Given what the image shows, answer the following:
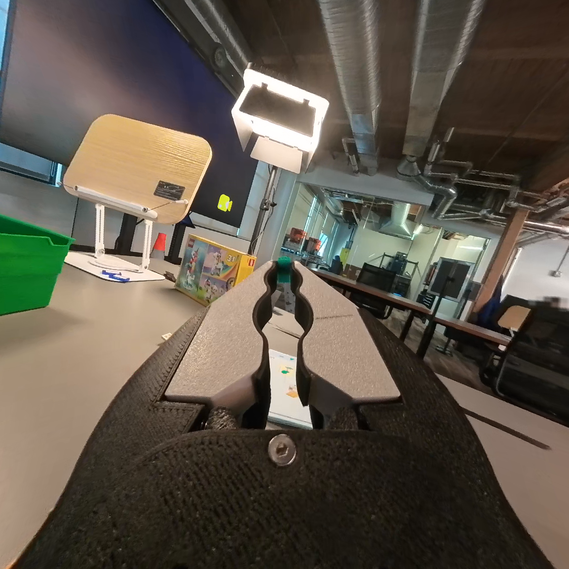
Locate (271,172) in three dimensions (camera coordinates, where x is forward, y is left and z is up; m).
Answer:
(0.846, 0.045, 0.398)

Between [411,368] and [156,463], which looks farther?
[411,368]

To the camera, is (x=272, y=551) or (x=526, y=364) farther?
(x=526, y=364)

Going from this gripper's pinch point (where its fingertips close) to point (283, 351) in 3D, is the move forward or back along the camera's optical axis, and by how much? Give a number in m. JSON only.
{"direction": "forward", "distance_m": 0.277}

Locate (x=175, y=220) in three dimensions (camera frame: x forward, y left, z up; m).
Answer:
(0.550, 0.252, 0.148)

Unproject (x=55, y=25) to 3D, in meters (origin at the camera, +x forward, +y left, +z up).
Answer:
(1.008, 0.966, 1.091)

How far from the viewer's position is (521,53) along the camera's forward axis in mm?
2160

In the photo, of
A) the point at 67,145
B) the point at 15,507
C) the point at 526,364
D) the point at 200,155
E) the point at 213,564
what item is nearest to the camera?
the point at 213,564

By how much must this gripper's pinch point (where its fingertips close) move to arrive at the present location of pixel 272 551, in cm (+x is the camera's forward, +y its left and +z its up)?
(-11.5, 0.2, -5.6)

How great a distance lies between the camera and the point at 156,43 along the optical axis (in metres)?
1.331

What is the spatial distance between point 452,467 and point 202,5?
3.476m

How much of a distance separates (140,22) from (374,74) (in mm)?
2208

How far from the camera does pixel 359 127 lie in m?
3.348

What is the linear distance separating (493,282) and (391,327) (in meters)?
1.863

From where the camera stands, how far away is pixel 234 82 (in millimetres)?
1741

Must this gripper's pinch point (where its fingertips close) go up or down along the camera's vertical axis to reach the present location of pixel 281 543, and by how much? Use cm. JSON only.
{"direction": "down", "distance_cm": 5.6}

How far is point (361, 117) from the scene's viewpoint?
3.106 meters

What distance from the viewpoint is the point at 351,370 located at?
71 millimetres

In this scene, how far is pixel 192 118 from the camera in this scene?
1657 millimetres

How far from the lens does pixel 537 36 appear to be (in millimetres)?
2095

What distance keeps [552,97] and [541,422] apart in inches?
168.56

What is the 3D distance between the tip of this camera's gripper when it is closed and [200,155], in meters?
0.555

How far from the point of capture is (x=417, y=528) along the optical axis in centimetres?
4.0

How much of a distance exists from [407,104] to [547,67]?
4.434ft

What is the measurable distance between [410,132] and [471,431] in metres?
4.183

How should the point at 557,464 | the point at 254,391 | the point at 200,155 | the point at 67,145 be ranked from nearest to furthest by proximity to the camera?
the point at 254,391, the point at 557,464, the point at 200,155, the point at 67,145

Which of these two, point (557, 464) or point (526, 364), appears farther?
point (526, 364)
